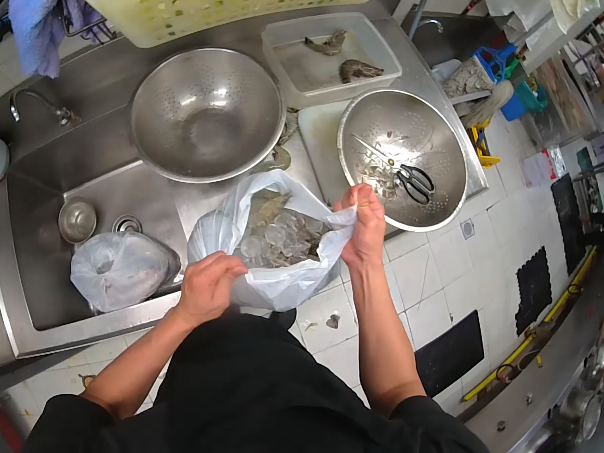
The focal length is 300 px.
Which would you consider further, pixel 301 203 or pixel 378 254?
pixel 301 203

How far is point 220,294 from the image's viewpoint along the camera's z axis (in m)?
0.408

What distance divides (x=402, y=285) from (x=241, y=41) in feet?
4.694

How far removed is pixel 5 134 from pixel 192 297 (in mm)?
860

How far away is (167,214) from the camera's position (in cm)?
98.7

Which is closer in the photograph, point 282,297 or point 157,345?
point 157,345

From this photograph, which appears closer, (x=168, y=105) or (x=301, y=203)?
(x=301, y=203)

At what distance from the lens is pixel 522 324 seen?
166.1 centimetres

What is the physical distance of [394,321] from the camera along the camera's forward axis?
449 millimetres

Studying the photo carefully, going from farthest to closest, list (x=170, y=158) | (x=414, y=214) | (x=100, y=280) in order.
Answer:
(x=100, y=280) > (x=414, y=214) > (x=170, y=158)

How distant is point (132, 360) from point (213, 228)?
0.272 meters

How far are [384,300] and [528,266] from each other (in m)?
2.103

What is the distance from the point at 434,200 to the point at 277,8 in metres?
0.578

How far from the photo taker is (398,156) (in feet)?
2.458

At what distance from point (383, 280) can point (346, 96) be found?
1.574ft

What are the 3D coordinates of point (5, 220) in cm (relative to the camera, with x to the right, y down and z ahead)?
(-82.7, -0.6, 52.1)

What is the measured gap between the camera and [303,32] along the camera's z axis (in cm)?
72.3

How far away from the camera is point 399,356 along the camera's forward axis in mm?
416

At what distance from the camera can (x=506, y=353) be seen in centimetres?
162.9

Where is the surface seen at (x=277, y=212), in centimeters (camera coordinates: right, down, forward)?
(-4.5, -2.5, 53.5)

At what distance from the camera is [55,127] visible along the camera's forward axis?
1.890 feet

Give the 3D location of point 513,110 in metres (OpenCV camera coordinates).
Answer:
(1.837, -0.911, 1.873)

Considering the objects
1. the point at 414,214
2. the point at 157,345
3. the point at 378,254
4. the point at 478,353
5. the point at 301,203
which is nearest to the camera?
the point at 157,345
